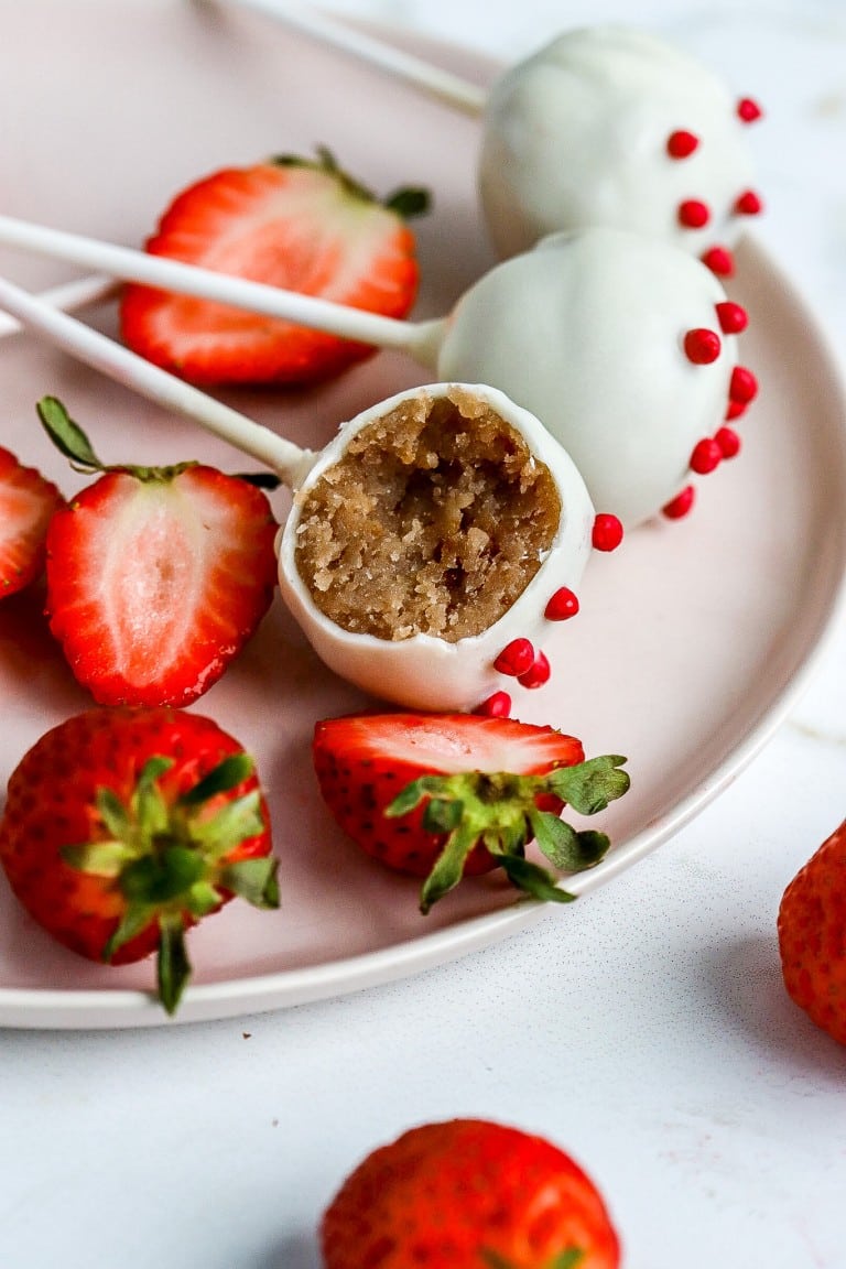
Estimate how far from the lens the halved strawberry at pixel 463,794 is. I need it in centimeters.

26.0 cm

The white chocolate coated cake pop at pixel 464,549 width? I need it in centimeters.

4.0 cm

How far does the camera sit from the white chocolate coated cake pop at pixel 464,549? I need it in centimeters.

28.1 cm

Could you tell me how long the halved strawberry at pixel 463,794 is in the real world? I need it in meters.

0.033 m

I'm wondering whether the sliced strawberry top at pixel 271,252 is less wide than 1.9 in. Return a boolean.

true

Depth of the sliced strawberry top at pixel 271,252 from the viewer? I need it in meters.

0.341 m

